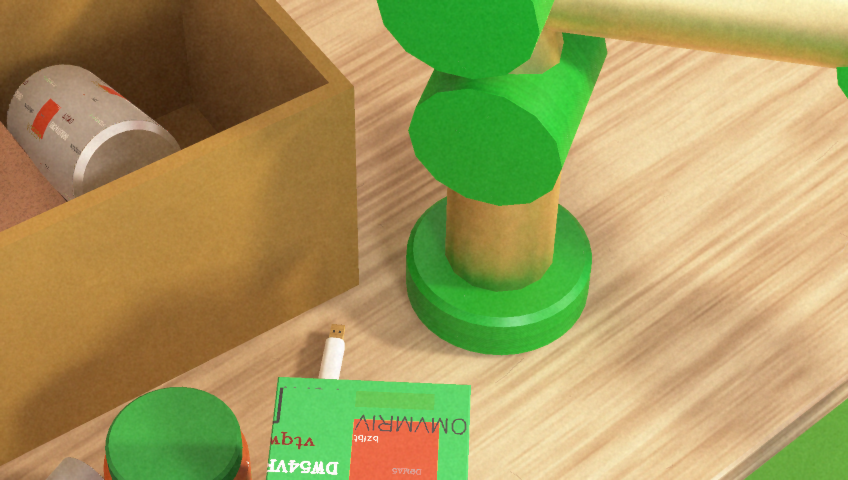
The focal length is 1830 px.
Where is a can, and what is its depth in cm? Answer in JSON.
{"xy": [83, 130], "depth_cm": 100.8}
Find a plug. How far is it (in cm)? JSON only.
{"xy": [333, 353], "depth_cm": 107.0}
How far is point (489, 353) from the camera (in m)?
1.082
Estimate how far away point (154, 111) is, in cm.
120.1
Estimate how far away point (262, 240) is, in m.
1.035
